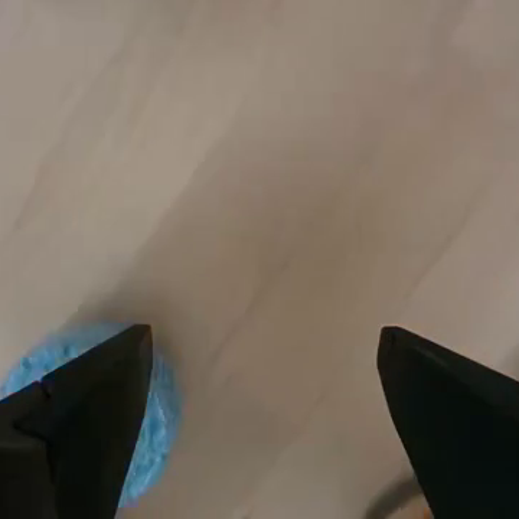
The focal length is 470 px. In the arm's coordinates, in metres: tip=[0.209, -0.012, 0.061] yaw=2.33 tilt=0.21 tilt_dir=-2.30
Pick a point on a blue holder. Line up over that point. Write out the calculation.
Blue holder: pixel (162, 414)
Spot straight below the gripper: (250, 285)
Offset right in the picture ≈ -0.032 m
Offset up in the picture ≈ -0.041 m
Picture right, in the arm's axes = (cos(yaw), sin(yaw)) = (cos(2.33), sin(2.33)) = (-0.688, 0.725)
Picture up, in the arm's axes = (-sin(yaw), cos(yaw)) = (-0.725, -0.688)
Move = offset right × picture right + offset up × picture up = -0.032 × (-0.688, 0.725) + (-0.041) × (-0.725, -0.688) = (0.052, 0.005) m
Target = tip + move = (0.209, -0.012) + (0.052, 0.005) = (0.261, -0.007) m
Distance to move = √(0.052² + 0.005²) = 0.052 m
Lined up before the move (within 0.02 m)? 0.052 ≥ 0.02, so no
